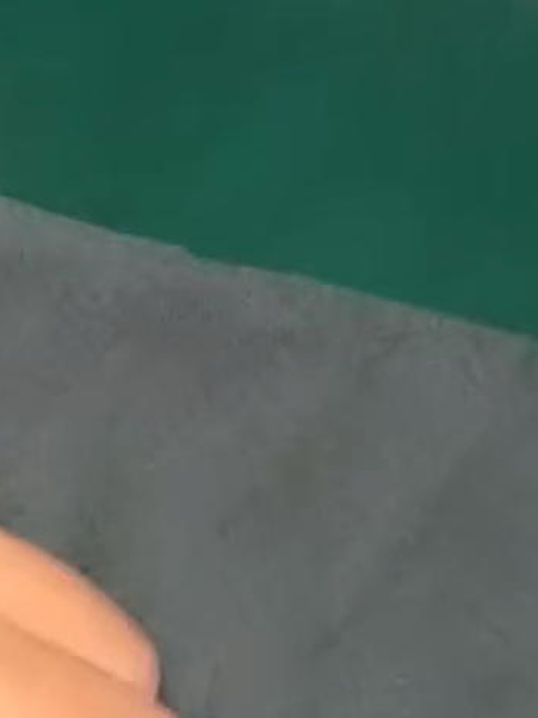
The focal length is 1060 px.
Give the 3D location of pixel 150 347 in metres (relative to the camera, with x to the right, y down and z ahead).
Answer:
(-0.020, -0.002, 0.180)

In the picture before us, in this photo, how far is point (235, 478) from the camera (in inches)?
6.85

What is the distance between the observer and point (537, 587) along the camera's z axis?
6.66 inches

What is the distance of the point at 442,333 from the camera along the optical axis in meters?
0.187

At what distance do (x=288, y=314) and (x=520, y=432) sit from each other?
0.044 m

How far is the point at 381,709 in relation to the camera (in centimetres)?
15.8

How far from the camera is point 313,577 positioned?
0.551 feet

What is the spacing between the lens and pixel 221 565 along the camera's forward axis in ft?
0.547

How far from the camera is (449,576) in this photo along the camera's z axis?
0.557 ft

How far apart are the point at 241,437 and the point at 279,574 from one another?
0.076ft

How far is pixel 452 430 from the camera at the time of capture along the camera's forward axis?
0.182 meters

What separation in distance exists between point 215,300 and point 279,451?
28 mm

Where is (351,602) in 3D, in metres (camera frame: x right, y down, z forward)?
(0.013, 0.037, 0.167)

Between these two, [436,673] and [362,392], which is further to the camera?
[362,392]

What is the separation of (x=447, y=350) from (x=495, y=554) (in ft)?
0.116

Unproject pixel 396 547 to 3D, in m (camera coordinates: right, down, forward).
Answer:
(0.020, 0.029, 0.172)

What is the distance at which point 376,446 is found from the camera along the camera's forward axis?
180 mm

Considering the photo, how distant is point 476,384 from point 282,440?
0.035 m

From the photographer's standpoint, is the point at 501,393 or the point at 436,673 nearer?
the point at 436,673
